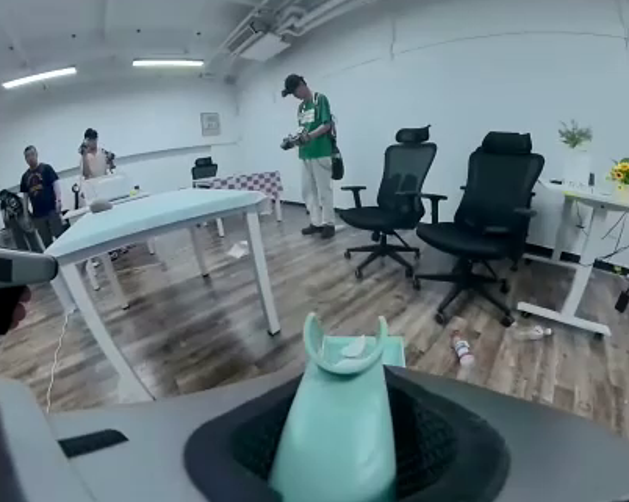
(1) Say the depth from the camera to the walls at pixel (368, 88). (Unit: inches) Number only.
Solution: 100.7
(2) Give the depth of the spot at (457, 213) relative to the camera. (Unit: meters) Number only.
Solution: 1.432
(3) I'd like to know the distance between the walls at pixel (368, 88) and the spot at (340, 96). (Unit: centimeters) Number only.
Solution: 48.5
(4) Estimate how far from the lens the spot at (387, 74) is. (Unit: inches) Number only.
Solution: 90.8
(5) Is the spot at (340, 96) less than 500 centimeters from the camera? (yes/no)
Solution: Yes.
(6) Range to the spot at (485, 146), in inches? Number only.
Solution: 51.2
